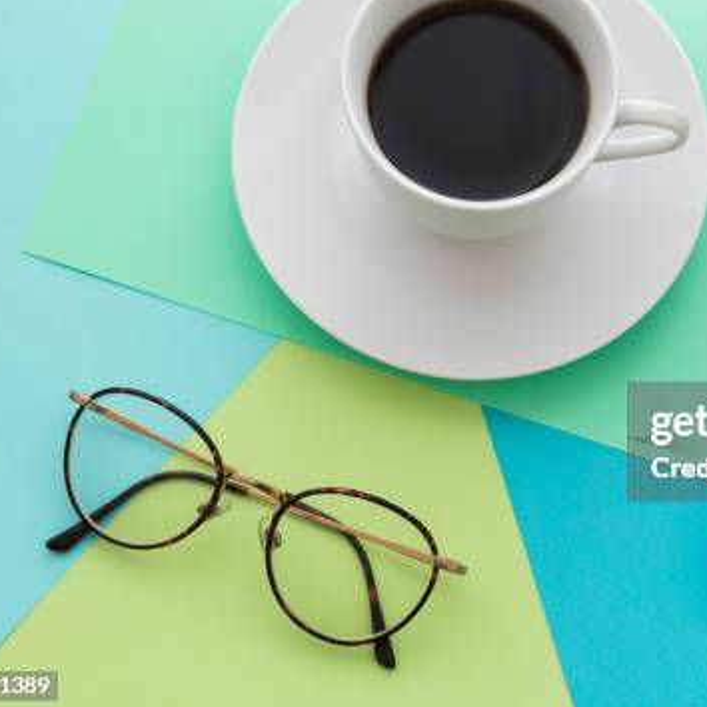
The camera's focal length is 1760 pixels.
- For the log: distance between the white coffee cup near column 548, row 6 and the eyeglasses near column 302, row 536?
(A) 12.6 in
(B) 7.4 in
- B
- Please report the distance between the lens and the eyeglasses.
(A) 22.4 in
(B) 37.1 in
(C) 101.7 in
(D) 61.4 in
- A
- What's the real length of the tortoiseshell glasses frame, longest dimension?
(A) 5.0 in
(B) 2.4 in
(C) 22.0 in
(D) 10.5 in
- A
